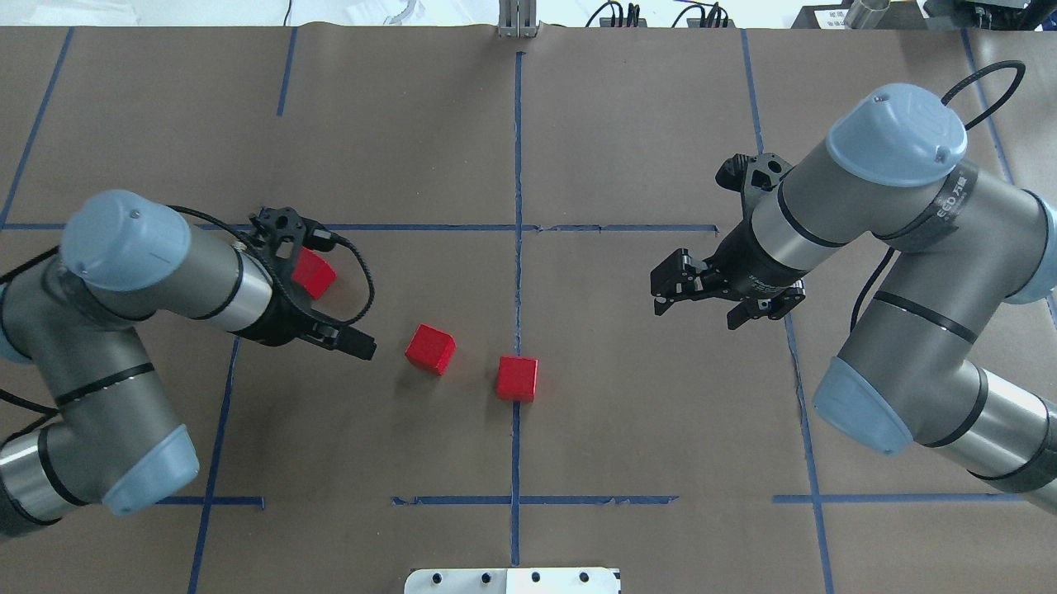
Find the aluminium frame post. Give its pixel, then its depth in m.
(515, 18), 0.992 m
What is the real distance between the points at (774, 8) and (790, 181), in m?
0.94
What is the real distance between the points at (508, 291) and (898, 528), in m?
0.61
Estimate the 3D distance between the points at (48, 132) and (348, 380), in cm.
67.2
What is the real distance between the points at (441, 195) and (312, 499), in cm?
47.8
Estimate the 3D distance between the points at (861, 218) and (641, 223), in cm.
48.1
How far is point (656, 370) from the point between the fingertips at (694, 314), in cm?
17.3
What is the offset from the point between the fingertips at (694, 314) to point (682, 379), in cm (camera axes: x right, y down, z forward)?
2.6, 9.7, 14.9
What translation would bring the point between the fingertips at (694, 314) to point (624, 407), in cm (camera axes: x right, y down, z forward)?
-5.9, 13.3, 13.0
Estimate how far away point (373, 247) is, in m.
0.88
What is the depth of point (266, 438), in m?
0.78
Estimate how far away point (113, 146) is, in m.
0.94
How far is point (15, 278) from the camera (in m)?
0.46
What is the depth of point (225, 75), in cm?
99.3
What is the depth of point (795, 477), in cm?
76.7
